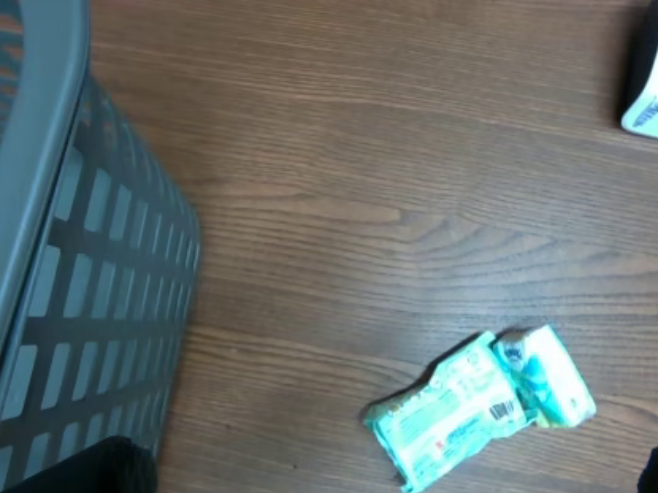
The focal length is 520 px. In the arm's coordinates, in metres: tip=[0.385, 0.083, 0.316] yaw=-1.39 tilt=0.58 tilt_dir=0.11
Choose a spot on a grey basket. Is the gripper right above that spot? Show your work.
Grey basket: at (43, 229)
Spot straight below the gripper: (371, 375)
Gap right in the picture ≈ -0.104 m
Gap up in the picture ≈ 0.057 m
Picture right, in the arm's axes = (cos(yaw), sin(yaw)) = (cos(-1.39), sin(-1.39)) = (0.180, -0.984)
Picture up, in the arm's axes = (-sin(yaw), cos(yaw)) = (0.984, 0.180)
Move = gap right × picture right + gap up × picture up = -0.104 × (0.180, -0.984) + 0.057 × (0.984, 0.180) = (0.037, 0.113) m
Goal = tip + move = (0.385, 0.083) + (0.037, 0.113) = (0.422, 0.196) m
Distance to move = √(0.037² + 0.113²) = 0.119 m
Lined up (within 0.02 m)? 0.119 ≥ 0.02, so no
